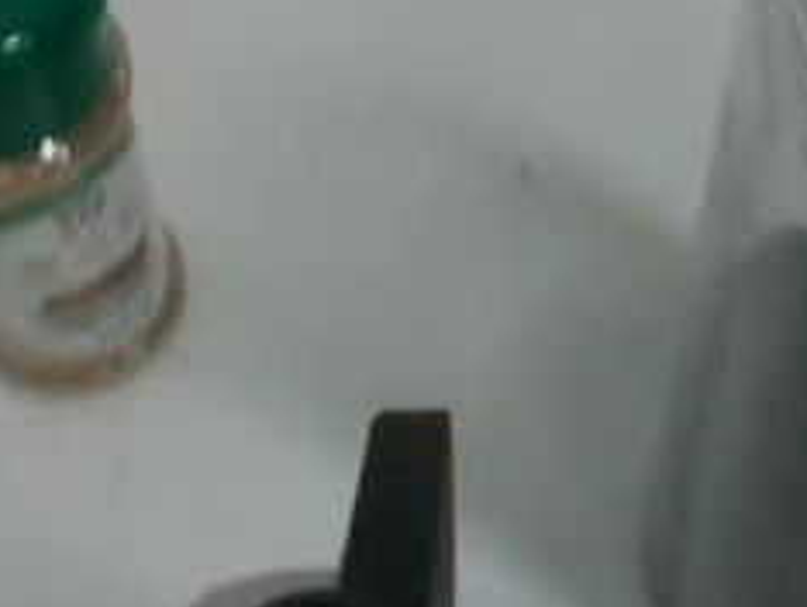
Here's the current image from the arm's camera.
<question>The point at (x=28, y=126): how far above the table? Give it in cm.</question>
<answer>8.3</answer>
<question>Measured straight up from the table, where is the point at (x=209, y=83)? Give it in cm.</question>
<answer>0.0</answer>
